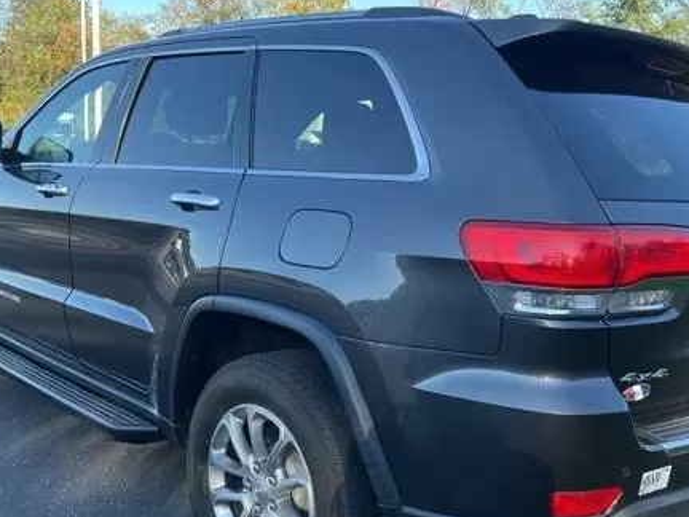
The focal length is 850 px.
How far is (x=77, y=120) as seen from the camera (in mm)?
4282

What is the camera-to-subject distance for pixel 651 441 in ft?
7.51

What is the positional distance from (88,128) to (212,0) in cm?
3696

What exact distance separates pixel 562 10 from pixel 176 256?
99.8 feet

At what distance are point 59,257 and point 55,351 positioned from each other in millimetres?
507

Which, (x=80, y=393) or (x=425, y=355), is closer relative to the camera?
(x=425, y=355)

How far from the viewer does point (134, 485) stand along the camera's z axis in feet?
12.6

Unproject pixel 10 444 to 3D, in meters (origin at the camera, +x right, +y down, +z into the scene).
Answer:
(-1.68, 0.93, 4.25)

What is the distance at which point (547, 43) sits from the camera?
8.45ft

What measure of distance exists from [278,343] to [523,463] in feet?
3.67

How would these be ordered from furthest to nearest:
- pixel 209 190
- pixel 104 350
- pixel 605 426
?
pixel 104 350, pixel 209 190, pixel 605 426

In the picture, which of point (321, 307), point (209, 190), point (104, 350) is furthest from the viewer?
point (104, 350)

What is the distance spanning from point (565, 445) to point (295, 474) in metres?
1.02

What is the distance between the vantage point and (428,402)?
2287mm

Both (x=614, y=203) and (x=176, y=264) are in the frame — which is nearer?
(x=614, y=203)

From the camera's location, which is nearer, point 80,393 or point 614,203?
point 614,203

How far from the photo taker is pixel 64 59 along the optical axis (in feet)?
154

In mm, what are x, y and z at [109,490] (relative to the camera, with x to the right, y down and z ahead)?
(-1054, 1040, 3782)

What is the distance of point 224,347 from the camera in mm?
3186

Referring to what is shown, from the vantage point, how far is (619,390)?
7.27 feet

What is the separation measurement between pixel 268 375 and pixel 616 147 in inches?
50.3

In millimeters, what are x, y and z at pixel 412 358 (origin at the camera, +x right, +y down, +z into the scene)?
(186, 274, 2325)

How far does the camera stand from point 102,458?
412 cm
